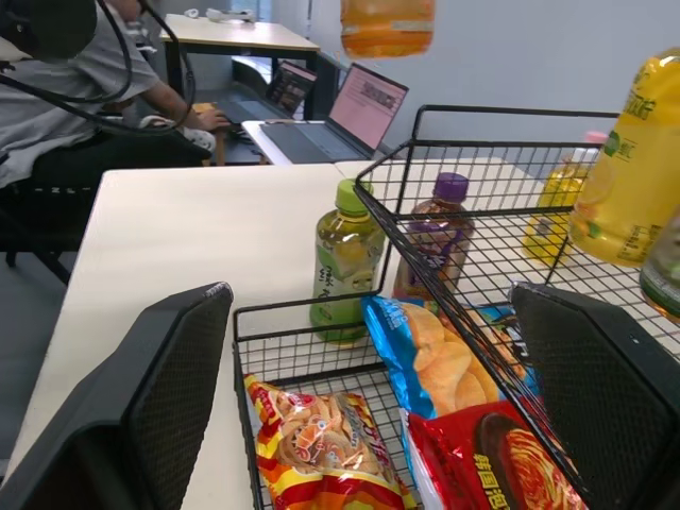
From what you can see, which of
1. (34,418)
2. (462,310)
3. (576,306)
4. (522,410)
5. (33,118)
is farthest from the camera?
(33,118)

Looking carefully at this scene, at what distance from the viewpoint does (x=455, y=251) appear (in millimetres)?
375

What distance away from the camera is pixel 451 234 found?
0.364 meters

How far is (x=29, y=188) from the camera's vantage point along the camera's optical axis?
0.979 metres

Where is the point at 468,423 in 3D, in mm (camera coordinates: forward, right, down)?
(237, 72, 95)

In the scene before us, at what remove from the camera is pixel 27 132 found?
971 mm

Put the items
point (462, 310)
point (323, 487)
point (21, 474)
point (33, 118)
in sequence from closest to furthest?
point (21, 474) → point (462, 310) → point (323, 487) → point (33, 118)

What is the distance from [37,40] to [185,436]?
0.985 ft

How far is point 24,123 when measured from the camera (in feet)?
3.181

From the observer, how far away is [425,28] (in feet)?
0.848

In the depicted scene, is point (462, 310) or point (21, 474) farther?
point (462, 310)

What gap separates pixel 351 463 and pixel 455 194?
23.0cm

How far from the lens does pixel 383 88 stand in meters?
1.186

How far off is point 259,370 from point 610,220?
0.282 meters

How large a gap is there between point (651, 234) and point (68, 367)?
1.435ft

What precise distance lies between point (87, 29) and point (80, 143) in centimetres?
88.8

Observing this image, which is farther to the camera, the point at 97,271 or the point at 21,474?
the point at 97,271

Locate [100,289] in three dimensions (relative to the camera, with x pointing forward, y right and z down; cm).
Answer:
(42.3, -25.0, 3.2)

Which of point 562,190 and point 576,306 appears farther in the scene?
point 562,190

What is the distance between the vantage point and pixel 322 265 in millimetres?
349

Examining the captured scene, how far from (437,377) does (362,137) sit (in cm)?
103.9

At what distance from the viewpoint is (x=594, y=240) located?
0.860 ft

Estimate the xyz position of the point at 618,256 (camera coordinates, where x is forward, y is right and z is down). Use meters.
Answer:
(0.256, 0.172, -0.001)
